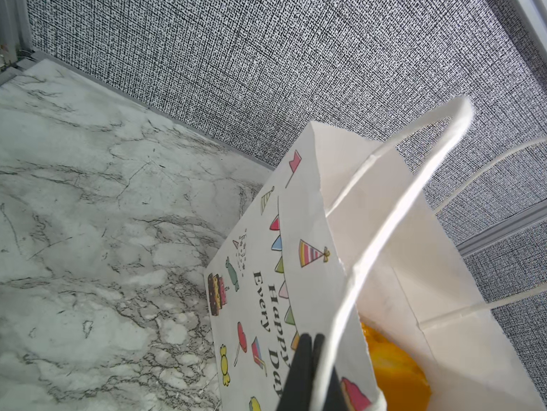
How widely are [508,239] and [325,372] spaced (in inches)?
36.33

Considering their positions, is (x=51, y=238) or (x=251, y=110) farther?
(x=251, y=110)

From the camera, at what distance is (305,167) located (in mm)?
154

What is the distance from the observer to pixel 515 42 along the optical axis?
360mm

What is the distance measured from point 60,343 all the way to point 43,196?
15.8 centimetres

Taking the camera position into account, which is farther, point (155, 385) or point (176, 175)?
point (176, 175)

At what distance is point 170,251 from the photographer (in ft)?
1.13

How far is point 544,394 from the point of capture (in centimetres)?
50.9

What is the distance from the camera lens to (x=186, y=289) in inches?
12.94

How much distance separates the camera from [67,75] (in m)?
0.42

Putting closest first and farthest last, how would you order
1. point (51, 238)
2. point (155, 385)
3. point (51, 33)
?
point (155, 385) → point (51, 238) → point (51, 33)

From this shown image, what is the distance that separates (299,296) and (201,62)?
0.44 metres

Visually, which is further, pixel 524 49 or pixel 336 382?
pixel 524 49

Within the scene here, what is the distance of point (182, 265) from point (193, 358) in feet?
0.35

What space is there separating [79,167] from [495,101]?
72.5 cm

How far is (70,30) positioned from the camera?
425 millimetres

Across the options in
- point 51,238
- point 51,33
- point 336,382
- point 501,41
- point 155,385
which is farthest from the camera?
point 51,33

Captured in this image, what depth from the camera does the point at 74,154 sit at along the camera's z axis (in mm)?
358

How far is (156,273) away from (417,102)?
530 mm

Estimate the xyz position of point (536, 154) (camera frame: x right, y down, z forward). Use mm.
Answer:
(644, -118, 498)

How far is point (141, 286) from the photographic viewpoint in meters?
0.31

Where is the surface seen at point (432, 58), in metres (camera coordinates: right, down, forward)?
(0.285, -0.245, 0.393)

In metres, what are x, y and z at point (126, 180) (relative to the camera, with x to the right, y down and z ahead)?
(-0.205, -0.033, 0.371)
